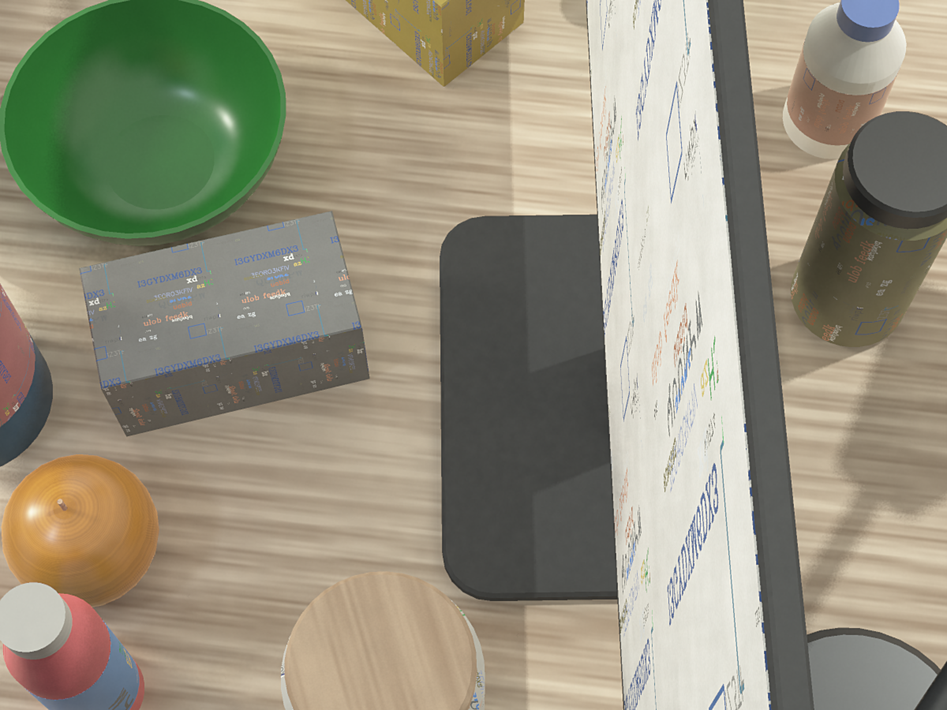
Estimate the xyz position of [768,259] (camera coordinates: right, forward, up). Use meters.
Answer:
(0.073, 0.408, 0.023)

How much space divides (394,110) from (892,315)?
30.8 cm

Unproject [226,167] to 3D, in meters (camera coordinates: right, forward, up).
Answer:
(-0.141, 0.940, 0.107)

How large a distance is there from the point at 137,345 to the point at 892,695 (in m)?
0.410

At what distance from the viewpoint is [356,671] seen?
67.9 centimetres

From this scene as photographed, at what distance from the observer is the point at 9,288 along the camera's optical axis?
915 millimetres

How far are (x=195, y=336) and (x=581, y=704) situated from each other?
266mm

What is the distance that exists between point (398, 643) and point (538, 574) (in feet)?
0.545

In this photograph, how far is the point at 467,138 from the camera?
3.131ft

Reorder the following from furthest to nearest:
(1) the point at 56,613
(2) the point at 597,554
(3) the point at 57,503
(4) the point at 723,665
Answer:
1. (2) the point at 597,554
2. (3) the point at 57,503
3. (1) the point at 56,613
4. (4) the point at 723,665

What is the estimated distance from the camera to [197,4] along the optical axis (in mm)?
924

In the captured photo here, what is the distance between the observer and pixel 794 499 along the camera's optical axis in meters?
0.864

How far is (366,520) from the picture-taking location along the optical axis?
0.860 meters

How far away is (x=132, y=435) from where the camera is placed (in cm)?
87.8

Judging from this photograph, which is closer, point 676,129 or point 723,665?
point 723,665

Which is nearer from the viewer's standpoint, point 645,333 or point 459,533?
point 645,333

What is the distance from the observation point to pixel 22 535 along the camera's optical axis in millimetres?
790
